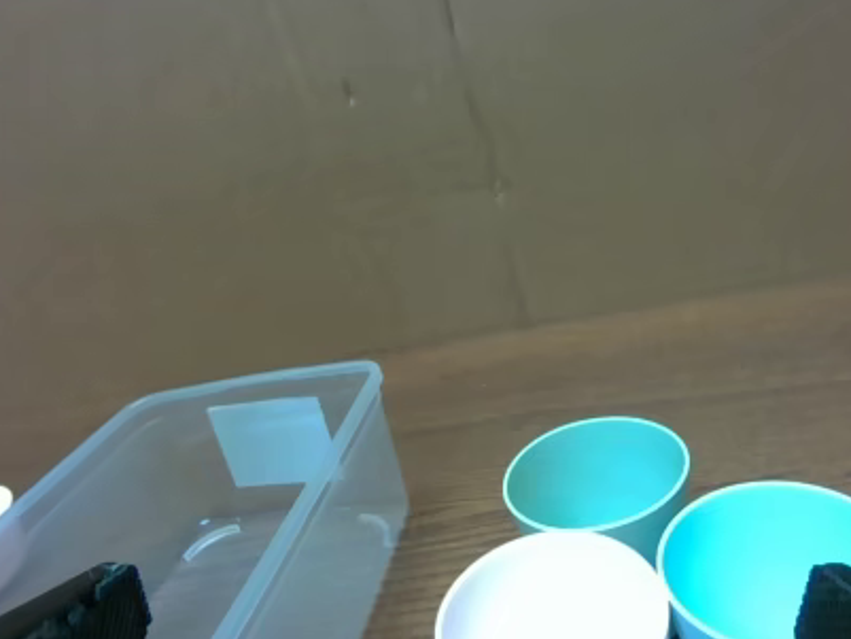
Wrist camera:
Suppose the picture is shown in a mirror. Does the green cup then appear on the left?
yes
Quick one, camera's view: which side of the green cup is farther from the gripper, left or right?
right
